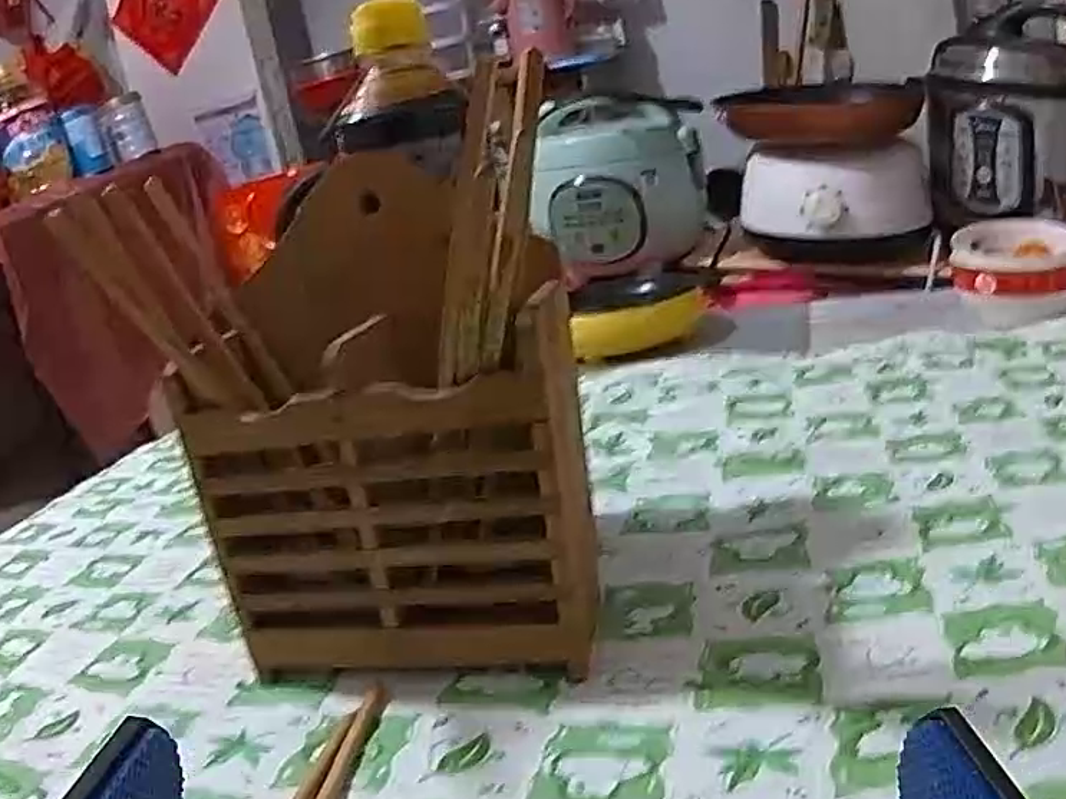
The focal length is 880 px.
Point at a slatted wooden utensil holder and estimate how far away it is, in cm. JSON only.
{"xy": [392, 522], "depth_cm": 31.0}
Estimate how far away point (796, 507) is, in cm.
41.4
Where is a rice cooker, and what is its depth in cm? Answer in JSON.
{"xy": [1006, 89], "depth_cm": 77.6}
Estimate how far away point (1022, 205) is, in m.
0.803
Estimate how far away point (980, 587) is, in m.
0.314
